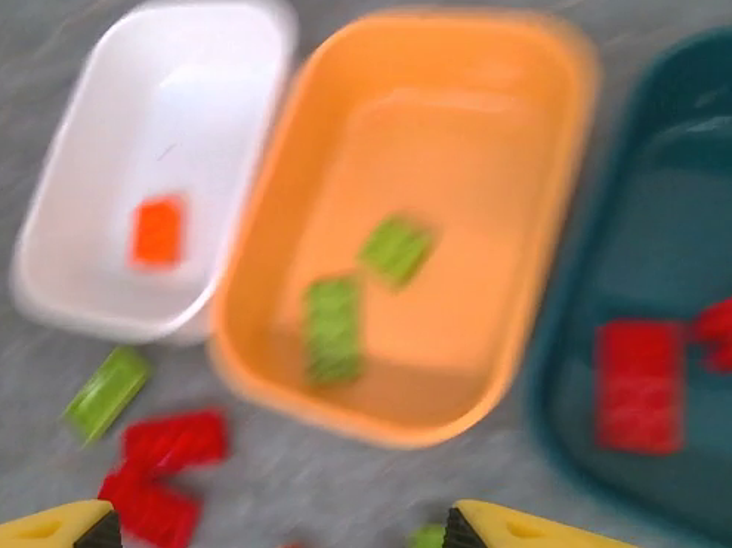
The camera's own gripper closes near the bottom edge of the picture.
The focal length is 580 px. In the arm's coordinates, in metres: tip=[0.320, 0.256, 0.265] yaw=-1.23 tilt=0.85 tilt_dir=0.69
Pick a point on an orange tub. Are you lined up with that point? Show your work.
Orange tub: pixel (454, 123)
Spot straight below the gripper: (448, 512)
Error right in the image ~ 0.027 m
Error up in the image ~ 0.243 m
Image right, in the arm's axes = (cos(yaw), sin(yaw)) = (cos(-1.23), sin(-1.23)) = (0.334, -0.942)
Image up, in the arm's axes = (-sin(yaw), cos(yaw)) = (0.942, 0.334)
Move = error right * image right + error up * image up = 0.027 * (0.334, -0.942) + 0.243 * (0.942, 0.334) = (0.238, 0.056) m
Target = tip + move = (0.320, 0.256) + (0.238, 0.056) = (0.558, 0.312) m
Length of the move = sqrt(0.238**2 + 0.056**2) = 0.244 m
Lined up (within 0.02 m)? 0.244 >= 0.02, so no
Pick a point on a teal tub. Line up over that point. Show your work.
Teal tub: pixel (660, 241)
Spot straight below the gripper: (448, 512)
Error right in the image ~ 0.127 m
Error up in the image ~ 0.142 m
Image right, in the arm's axes = (cos(yaw), sin(yaw)) = (cos(-1.23), sin(-1.23)) = (0.334, -0.942)
Image up, in the arm's axes = (-sin(yaw), cos(yaw)) = (0.942, 0.334)
Move = error right * image right + error up * image up = 0.127 * (0.334, -0.942) + 0.142 * (0.942, 0.334) = (0.176, -0.072) m
Target = tip + move = (0.320, 0.256) + (0.176, -0.072) = (0.496, 0.184) m
Length of the move = sqrt(0.176**2 + (-0.072)**2) = 0.190 m
Lined up before moving (within 0.02 m)? 0.190 >= 0.02, so no
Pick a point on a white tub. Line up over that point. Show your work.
White tub: pixel (179, 123)
Spot straight below the gripper: (448, 512)
Error right in the image ~ -0.181 m
Error up in the image ~ 0.295 m
Image right, in the arm's axes = (cos(yaw), sin(yaw)) = (cos(-1.23), sin(-1.23)) = (0.334, -0.942)
Image up, in the arm's axes = (-sin(yaw), cos(yaw)) = (0.942, 0.334)
Move = error right * image right + error up * image up = -0.181 * (0.334, -0.942) + 0.295 * (0.942, 0.334) = (0.217, 0.269) m
Target = tip + move = (0.320, 0.256) + (0.217, 0.269) = (0.537, 0.525) m
Length of the move = sqrt(0.217**2 + 0.269**2) = 0.346 m
Lined up before moving (within 0.02 m)? 0.346 >= 0.02, so no
